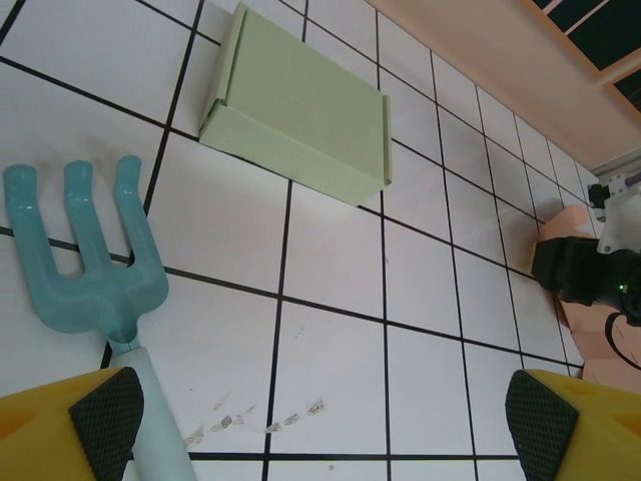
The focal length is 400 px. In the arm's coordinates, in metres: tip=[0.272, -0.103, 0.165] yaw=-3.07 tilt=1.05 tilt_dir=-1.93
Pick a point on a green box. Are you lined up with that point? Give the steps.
Green box: pixel (285, 109)
Spot straight below the gripper: (157, 409)
Error right in the picture ≈ 0.046 m
Error up in the picture ≈ 0.200 m
Picture right, in the arm's axes = (cos(yaw), sin(yaw)) = (cos(-3.07), sin(-3.07)) = (-0.997, -0.072)
Picture up, in the arm's axes = (-sin(yaw), cos(yaw)) = (0.072, -0.997)
Move = error right * picture right + error up * picture up = 0.046 * (-0.997, -0.072) + 0.200 * (0.072, -0.997) = (-0.031, -0.203) m
Target = tip + move = (0.272, -0.103) + (-0.031, -0.203) = (0.241, -0.306) m
Distance to move = sqrt((-0.031)^2 + (-0.203)^2) = 0.205 m
Lined up (within 0.02 m)? 0.205 >= 0.02, so no
